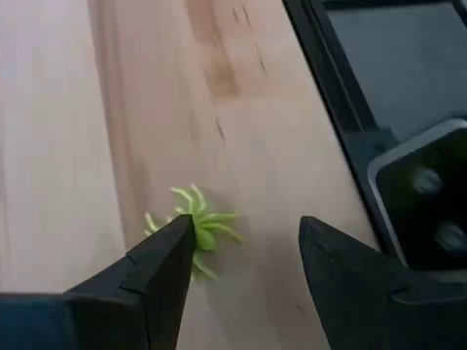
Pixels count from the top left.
### Which way, rightward or leftward in the camera's view, must the yellow-green spider at (x=204, y=228) be slid to knock into the bracket at (x=438, y=208)?
rightward

### From the viewpoint of someone looking back toward the camera, is the yellow-green spider at (x=204, y=228) right of the bracket at (x=438, y=208)?
yes

